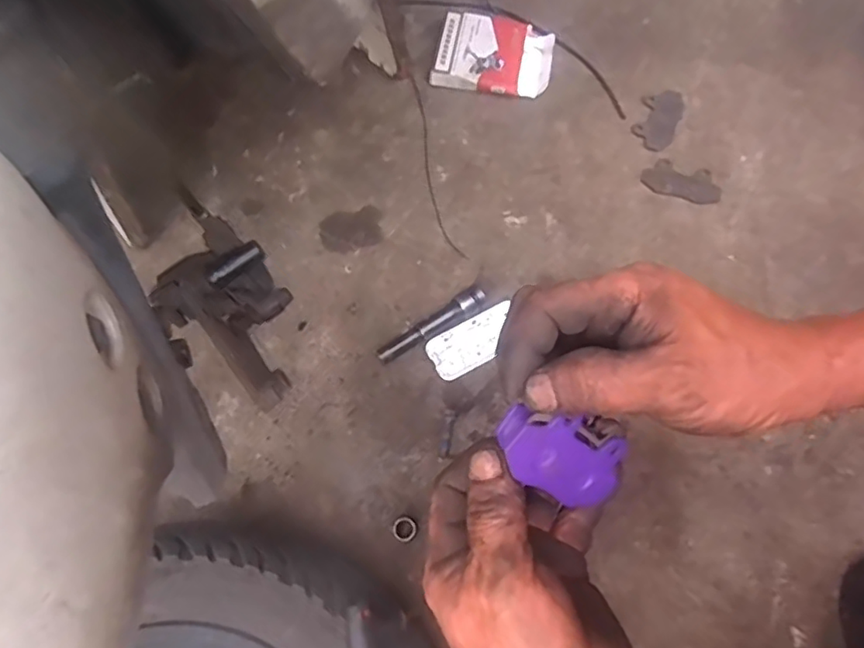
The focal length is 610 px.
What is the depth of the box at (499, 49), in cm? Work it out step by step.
Edge pixels: (438, 47), (552, 62)
Real size ≈ 12.2 cm
Apparent size = √((552 - 438)² + (62 - 47)²) = 115 px
Distance = focal length · real size / apparent size = 610 · 12.2 / 115 = 64.7 cm
